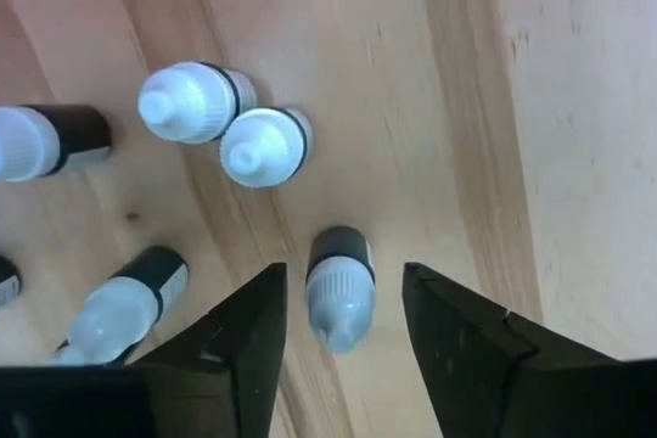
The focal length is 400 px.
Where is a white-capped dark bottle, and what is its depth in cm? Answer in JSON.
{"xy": [10, 144], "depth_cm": 8.6}
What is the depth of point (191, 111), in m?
0.078
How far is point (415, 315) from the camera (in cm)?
10.0
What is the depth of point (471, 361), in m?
0.073
